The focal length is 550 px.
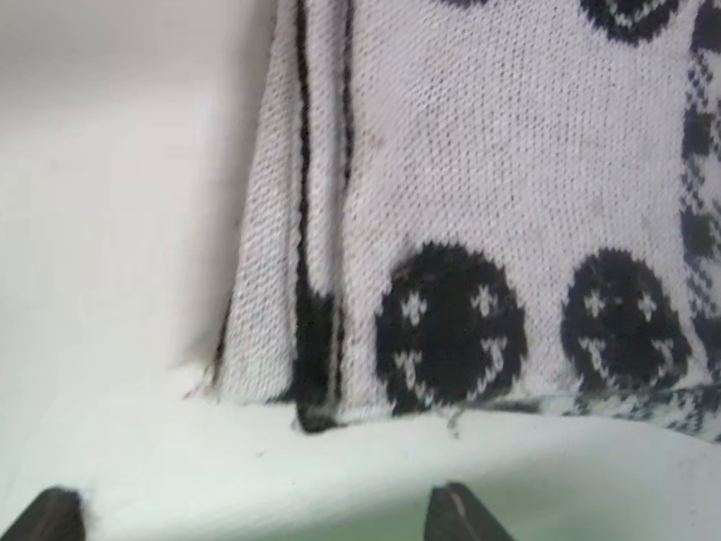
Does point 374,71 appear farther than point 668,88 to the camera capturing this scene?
No

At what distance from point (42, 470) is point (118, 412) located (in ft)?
0.096

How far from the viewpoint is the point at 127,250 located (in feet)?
0.613

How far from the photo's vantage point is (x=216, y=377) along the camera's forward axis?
0.634 ft

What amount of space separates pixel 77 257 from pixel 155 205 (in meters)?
0.032

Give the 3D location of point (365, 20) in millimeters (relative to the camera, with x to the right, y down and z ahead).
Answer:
(1, -79, 182)

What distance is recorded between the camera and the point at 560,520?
30.2 centimetres

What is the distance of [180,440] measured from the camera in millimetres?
203

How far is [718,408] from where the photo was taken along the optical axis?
314 mm

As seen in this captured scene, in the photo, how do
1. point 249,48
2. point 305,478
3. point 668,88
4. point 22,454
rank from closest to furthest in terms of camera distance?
1. point 22,454
2. point 249,48
3. point 305,478
4. point 668,88

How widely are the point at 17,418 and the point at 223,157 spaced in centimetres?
11.0

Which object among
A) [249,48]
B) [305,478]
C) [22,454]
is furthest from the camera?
[305,478]

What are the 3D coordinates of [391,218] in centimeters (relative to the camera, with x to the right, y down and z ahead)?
(0.9, -1.7, 19.5)

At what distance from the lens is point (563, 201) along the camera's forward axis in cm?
23.8

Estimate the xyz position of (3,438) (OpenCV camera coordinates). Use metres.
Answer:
(-0.118, 0.052, 0.172)

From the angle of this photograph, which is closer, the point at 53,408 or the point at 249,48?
the point at 53,408

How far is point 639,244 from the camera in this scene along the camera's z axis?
26.1 centimetres

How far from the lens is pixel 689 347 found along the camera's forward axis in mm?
268

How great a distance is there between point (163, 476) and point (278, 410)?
48 mm

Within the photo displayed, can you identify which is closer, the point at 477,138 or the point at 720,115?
the point at 477,138

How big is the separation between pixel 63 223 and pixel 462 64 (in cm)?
15.3

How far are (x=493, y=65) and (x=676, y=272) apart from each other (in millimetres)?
126

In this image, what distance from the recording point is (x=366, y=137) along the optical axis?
0.607 ft
